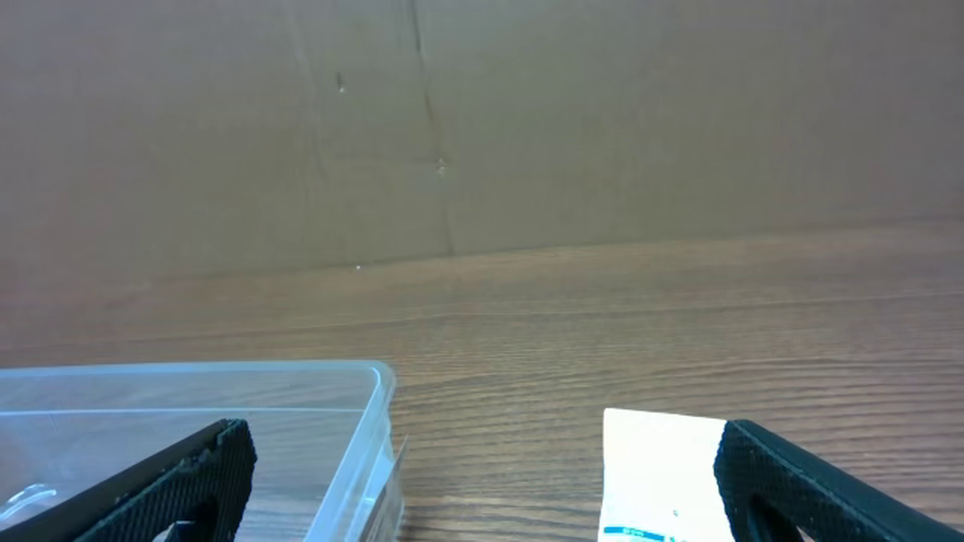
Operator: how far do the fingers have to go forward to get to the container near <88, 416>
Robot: 18.3 cm.
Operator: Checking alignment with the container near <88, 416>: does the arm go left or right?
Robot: Left.
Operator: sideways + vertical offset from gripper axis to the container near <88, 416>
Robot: Left 26.6 cm / down 15.6 cm.
